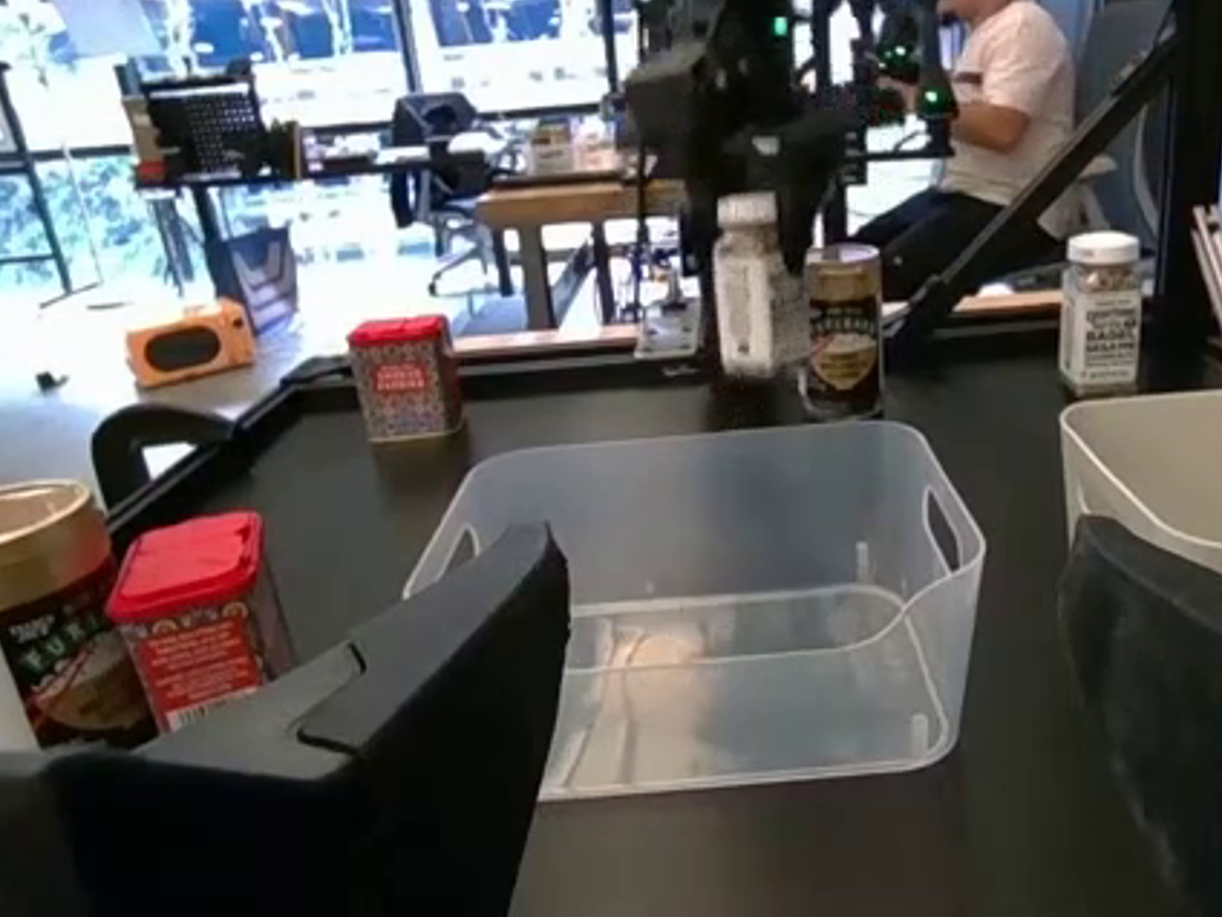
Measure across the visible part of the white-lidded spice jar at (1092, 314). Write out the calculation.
Physical size ≈ 5.3 cm
Edge pixels: (1062, 314), (1139, 314)
Size in pixels = 1139 - 1062 = 77 px
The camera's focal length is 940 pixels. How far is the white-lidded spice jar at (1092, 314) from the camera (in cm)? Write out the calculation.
Distance from the camera = focal length × physical size / size in pixels = 940 × 5.3 / 77 = 64.7 cm
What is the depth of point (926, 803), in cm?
32.4
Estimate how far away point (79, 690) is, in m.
0.35
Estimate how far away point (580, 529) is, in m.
0.44
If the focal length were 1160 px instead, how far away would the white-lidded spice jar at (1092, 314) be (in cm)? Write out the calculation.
Distance from the camera = focal length × physical size / size in pixels = 1160 × 5.3 / 77 = 79.8 cm
